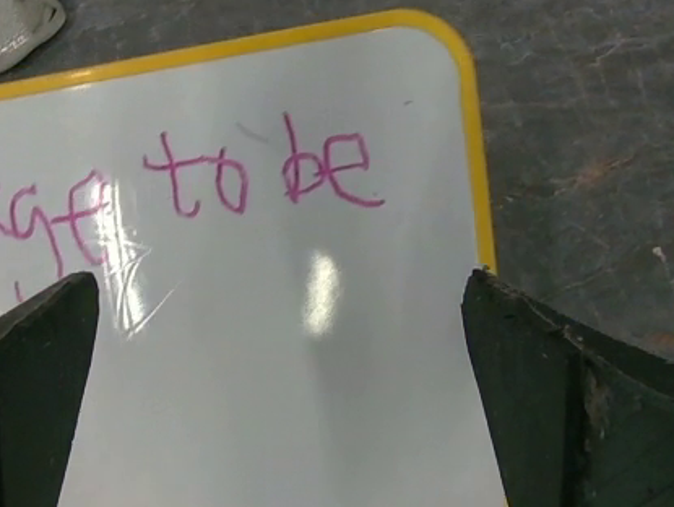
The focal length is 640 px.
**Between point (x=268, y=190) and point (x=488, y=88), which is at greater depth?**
point (x=488, y=88)

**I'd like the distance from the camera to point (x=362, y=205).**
231 mm

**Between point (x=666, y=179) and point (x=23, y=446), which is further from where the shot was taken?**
point (x=666, y=179)

